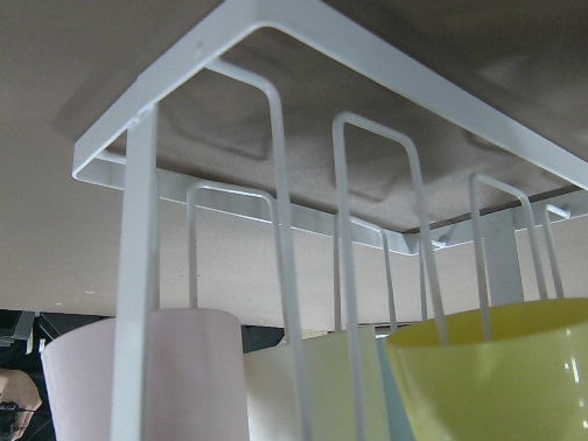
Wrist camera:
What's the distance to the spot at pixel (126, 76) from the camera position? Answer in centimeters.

Roughly 17.9 centimetres from the viewpoint.

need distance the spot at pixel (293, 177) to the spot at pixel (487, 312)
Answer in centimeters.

My estimate is 10.9 centimetres.

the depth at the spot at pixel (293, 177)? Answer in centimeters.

It's about 26.7 centimetres away.

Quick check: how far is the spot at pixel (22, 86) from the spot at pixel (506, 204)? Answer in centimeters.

That's roughly 25.1 centimetres.

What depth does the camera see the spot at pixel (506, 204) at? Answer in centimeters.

About 31.1 centimetres from the camera.

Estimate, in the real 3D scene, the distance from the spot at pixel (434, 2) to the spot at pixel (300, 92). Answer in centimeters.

~5.8 centimetres

